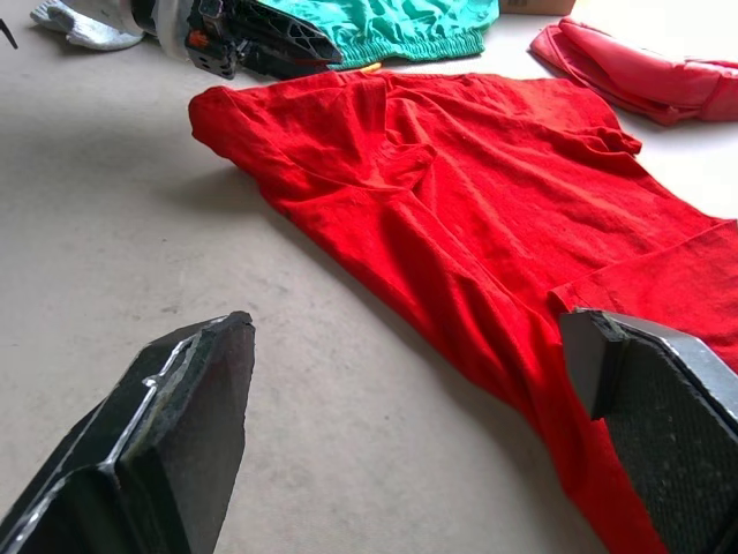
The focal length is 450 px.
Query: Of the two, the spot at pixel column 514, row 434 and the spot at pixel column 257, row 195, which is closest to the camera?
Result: the spot at pixel column 514, row 434
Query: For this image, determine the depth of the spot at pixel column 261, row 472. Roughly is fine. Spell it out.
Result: seven inches
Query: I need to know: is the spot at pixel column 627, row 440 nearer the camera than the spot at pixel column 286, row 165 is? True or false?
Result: true
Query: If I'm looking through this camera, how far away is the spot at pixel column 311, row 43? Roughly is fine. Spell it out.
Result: thirteen inches
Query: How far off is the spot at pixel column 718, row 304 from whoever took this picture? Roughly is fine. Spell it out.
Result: ten inches
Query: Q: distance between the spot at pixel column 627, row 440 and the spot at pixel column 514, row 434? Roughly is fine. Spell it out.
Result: five inches
